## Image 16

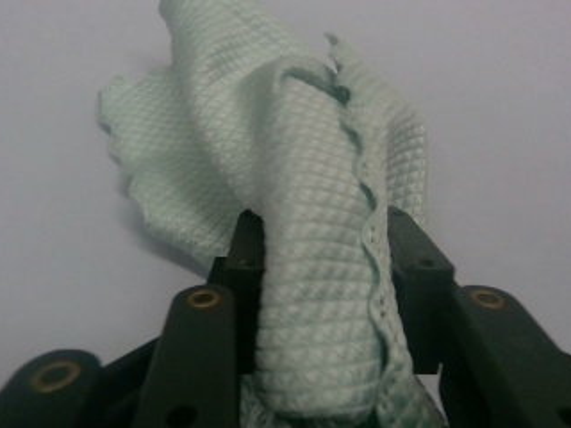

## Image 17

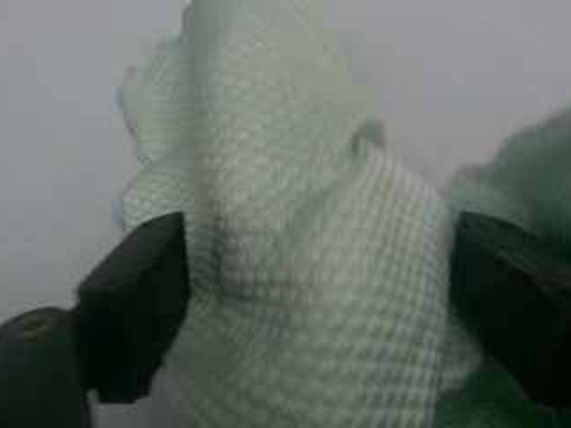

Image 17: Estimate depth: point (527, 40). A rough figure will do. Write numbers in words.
sixteen centimetres
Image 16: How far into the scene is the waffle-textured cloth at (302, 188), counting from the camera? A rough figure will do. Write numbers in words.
eight centimetres
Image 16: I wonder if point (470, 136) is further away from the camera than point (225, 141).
yes
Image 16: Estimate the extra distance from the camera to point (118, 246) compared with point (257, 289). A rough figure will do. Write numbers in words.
four centimetres
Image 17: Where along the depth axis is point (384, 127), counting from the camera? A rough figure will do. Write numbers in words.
fourteen centimetres
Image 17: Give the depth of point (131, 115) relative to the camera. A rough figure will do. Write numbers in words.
thirteen centimetres
